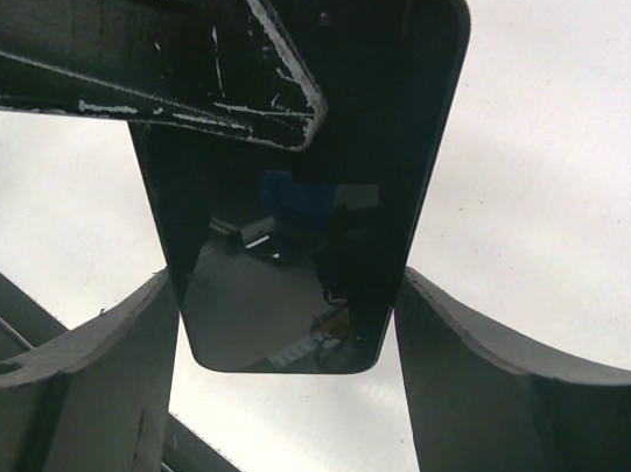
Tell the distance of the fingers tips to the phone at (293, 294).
~0.7 centimeters
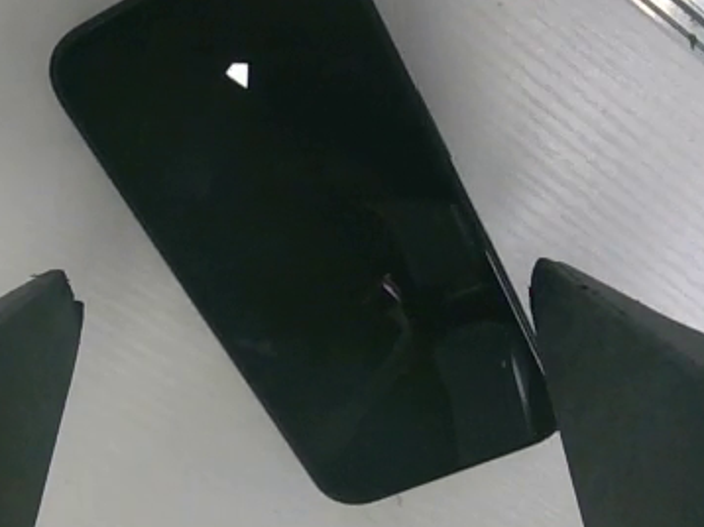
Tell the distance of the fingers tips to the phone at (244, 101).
~4.3 centimeters
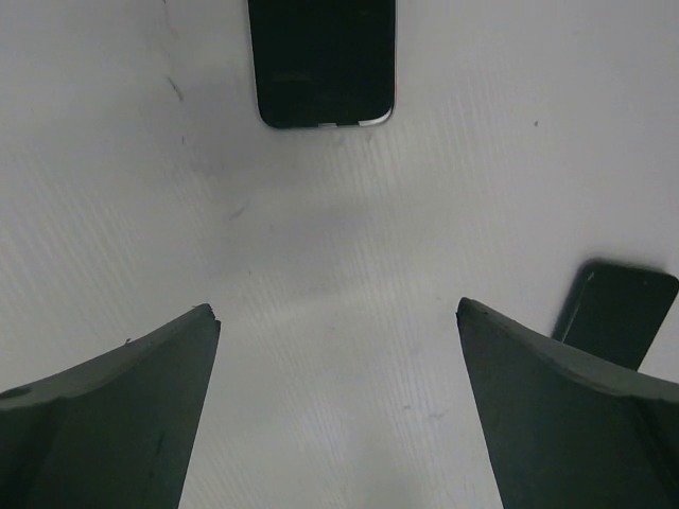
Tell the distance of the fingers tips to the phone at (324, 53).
~12.7 centimeters
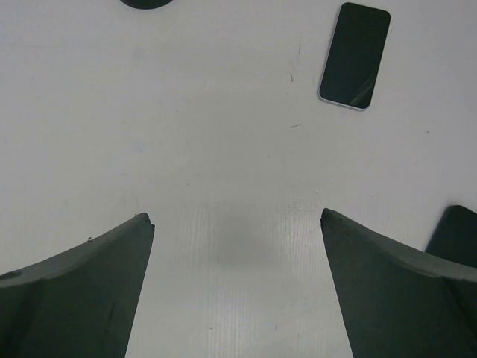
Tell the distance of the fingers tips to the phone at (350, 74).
~32.3 centimeters
